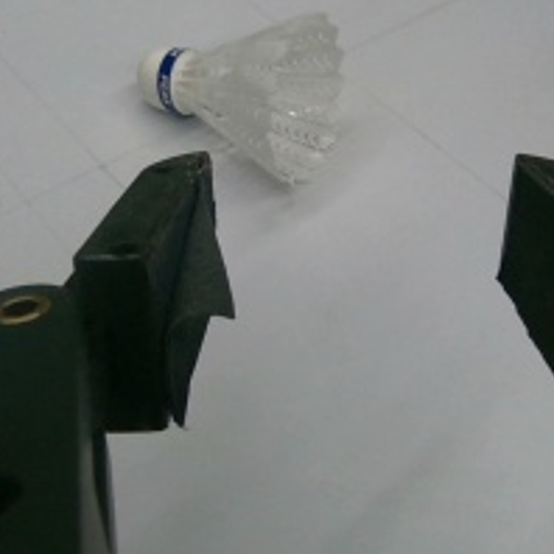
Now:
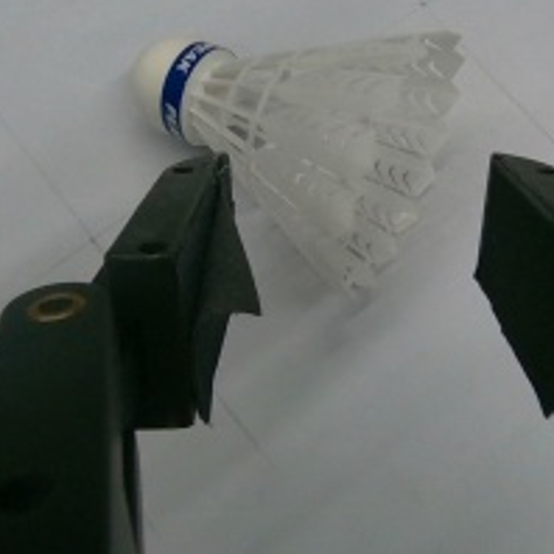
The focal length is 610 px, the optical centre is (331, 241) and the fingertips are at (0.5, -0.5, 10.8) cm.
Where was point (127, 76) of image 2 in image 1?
[134, 74]
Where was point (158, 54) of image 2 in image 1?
[152, 58]
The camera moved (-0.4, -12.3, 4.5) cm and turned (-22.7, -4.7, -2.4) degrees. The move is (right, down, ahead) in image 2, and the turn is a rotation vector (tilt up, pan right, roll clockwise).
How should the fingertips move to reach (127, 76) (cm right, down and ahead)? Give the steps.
Match in image 1: (134, 74)
Lens distortion: small
Corrected for the turn = (134, 74) rotated by (22.7, 4.7, 2.4) degrees = (166, -236)
Shift in y = -236 - 76 = -312 px
Pixels from centre = -236 - 241 = -477 px
Depth = (focal length * move down - pixels from centre * move ahead) / shift = (610 * (-12.3) - (-477) * 4.5) / (-312) = (-7503 - (-2146.5)) / (-312) = -5356.5 / (-312) = 17.2 cm
Right of the camera = (x - centre x) * depth / focal length = (127 - 331) * 17.2 / 610 = -5.8 cm
Down from the camera = (y - centre y) * depth / focal length = (76 - 241) * 17.2 / 610 = -4.7 cm
From the fingertips = (right, down, depth) - fingertips = (-5.8, -4.7, 17.2) - (0.5, -0.5, 10.8) = (-6.3, -4.2, 6.4) cm
Would the fingertips close on that exact spot? no
